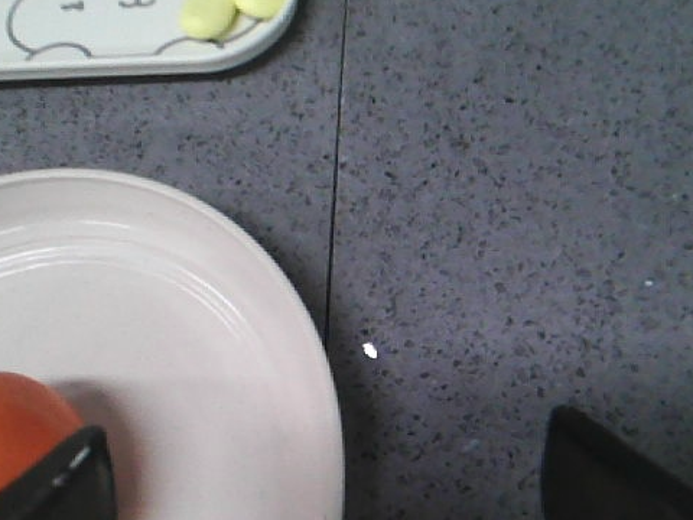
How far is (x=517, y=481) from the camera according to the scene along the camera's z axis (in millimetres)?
191

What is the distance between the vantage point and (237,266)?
207 mm

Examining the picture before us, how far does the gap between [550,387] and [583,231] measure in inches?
2.05

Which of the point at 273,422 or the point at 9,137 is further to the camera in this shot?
the point at 9,137

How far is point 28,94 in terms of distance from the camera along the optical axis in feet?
0.925

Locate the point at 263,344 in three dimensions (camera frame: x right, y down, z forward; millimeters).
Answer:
(-24, 24, 203)

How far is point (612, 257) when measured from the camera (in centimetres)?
21.8

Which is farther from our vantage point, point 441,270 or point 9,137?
point 9,137

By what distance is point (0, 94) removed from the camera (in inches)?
11.19

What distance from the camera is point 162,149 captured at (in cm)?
26.0

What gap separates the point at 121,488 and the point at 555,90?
19.0 centimetres

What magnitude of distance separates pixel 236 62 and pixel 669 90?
0.151m

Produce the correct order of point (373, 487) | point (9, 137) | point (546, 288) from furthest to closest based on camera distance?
point (9, 137)
point (546, 288)
point (373, 487)

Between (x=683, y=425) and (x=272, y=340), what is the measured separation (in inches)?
4.45

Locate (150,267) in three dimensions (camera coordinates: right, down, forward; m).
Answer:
(-0.063, 0.003, 0.226)

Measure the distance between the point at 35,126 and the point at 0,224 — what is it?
0.056 meters

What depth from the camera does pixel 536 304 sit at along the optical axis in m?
0.214

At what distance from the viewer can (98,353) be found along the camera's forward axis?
22.0cm

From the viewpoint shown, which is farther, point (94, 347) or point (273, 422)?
point (94, 347)

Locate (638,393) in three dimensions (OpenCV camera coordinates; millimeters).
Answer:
(80, 37, 198)

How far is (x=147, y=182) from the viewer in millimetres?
218

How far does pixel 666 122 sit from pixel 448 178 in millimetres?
72

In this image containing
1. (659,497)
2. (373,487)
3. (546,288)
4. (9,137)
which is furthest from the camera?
(9,137)
